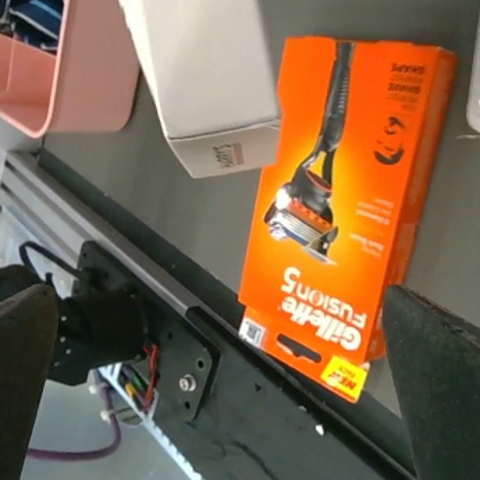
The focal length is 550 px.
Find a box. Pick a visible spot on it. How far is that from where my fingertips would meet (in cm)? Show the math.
Where the fingertips would meet: pixel (218, 297), depth: about 14.9 cm
Box: pixel (341, 194), depth: about 31.4 cm
Ahead = object depth - fingertip depth = 31.4 - 14.9 = 16.5 cm
Right of the fingertips: about 6.7 cm
Down from the fingertips: about -3.7 cm
Total distance = sqrt(ahead^2 + right^2 + down^2) = sqrt(16.5^2 + 6.7^2 + (-3.7)^2) = 18.2 cm
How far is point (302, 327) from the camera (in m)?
0.337
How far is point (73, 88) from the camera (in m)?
0.421
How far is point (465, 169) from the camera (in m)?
0.286
